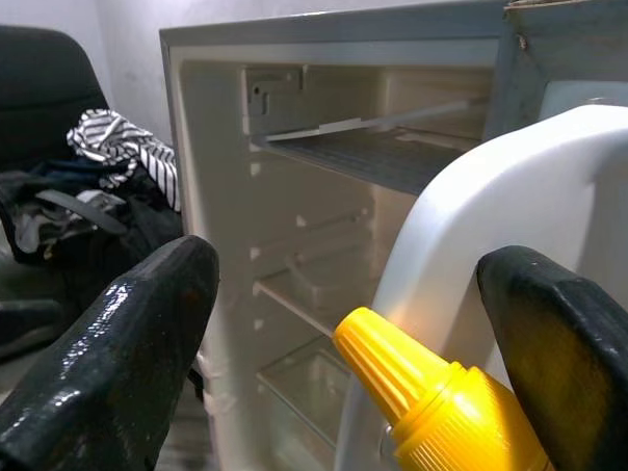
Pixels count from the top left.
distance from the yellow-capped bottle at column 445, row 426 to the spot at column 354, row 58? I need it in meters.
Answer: 0.27 m
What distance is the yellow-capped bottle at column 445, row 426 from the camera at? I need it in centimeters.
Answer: 8 cm
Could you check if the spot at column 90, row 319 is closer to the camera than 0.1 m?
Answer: yes
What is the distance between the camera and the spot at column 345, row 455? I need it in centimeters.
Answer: 12 cm
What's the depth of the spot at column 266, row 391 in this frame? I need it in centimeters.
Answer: 68 cm
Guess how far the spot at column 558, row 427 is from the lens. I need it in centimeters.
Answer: 7 cm
